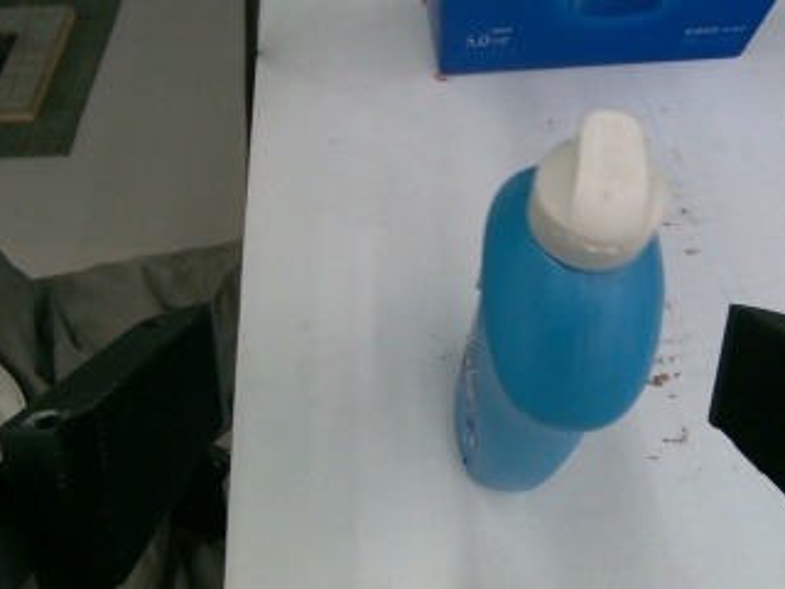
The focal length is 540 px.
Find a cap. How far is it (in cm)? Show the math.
Pixel: (599, 200)
Edges: (547, 250), (648, 150)
Size in the image = √((648 - 547)² + (250 - 150)²) = 142 px
True size ≈ 3.2 cm
Depth = focal length · true size / size in the image = 540 · 3.2 / 142 = 12.2 cm
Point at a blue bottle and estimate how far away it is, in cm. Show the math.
Pixel: (562, 342)
Edges: (483, 286), (661, 319)
Size in the image = √((661 - 483)² + (319 - 286)²) = 181 px
True size ≈ 4.9 cm
Depth = focal length · true size / size in the image = 540 · 4.9 / 181 = 14.6 cm
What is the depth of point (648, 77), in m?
0.418
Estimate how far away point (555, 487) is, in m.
0.277
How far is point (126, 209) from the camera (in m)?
1.184
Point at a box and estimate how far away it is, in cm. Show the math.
Pixel: (494, 35)
Edges: (432, 36), (751, 36)
Size in the image = 751 - 432 = 319 px
True size ≈ 25.0 cm
Depth = focal length · true size / size in the image = 540 · 25.0 / 319 = 42.3 cm
